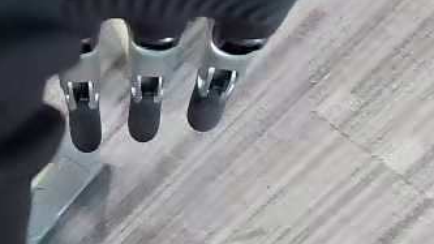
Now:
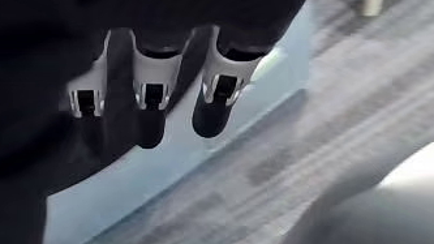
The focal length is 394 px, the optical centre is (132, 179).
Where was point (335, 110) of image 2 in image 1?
[131, 189]
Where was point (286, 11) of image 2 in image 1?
on the gripper
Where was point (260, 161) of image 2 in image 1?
[82, 241]
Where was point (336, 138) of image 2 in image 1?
[135, 214]
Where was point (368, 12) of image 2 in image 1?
hidden
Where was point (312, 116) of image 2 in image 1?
[115, 196]
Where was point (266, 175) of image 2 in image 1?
out of view
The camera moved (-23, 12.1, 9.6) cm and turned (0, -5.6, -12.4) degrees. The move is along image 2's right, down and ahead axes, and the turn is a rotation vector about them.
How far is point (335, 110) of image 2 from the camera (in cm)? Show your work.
In image 1: (131, 189)
Lens distortion: small
With the camera's turn undone = (131, 189) rotated by (0, 5.6, 12.4) degrees = (167, 193)
Disparity in x = 167 - 335 = -168 px
Pixels from centre = 167 - 132 = 35 px
Depth = (focal length · move right - pixels from centre · move ahead) / disparity = (394 · (-23) - 35 · 9.6) / (-168) = (-9062 - 336) / (-168) = -9398 / (-168) = 55.9 cm
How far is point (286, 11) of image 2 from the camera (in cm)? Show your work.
In image 1: it moves with the camera, so can't triangulate
Depth ≈ 9.2 cm
